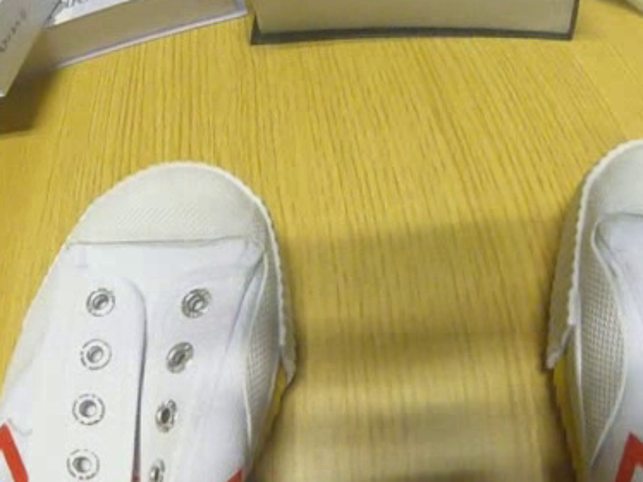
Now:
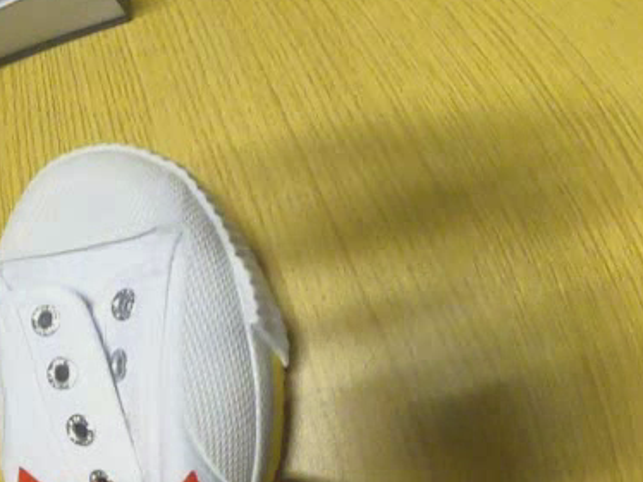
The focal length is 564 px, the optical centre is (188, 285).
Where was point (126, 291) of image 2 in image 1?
out of view
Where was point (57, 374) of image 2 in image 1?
out of view
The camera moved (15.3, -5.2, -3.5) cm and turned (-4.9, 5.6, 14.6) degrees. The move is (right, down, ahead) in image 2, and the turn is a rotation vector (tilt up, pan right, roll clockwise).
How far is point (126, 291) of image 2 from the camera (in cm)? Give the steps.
Match in image 1: out of view, so can't triangulate
Estimated depth: about 14.8 cm
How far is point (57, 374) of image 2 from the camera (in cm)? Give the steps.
Match in image 1: out of view, so can't triangulate
Estimated depth: about 15.0 cm
